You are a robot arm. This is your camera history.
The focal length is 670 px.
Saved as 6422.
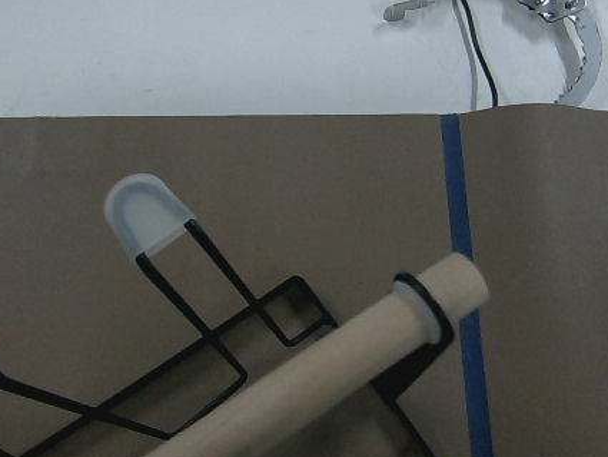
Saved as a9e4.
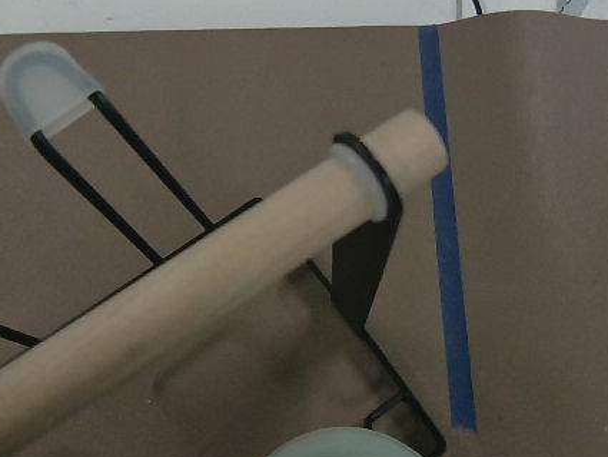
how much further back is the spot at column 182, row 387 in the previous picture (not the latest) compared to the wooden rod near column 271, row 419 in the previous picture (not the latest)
Around 17.1 cm.
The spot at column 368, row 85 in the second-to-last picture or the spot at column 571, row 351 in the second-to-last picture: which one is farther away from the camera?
The spot at column 368, row 85 in the second-to-last picture.
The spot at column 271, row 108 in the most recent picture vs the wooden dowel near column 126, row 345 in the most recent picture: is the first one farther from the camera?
Yes.
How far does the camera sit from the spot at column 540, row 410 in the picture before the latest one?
Around 31.7 cm.
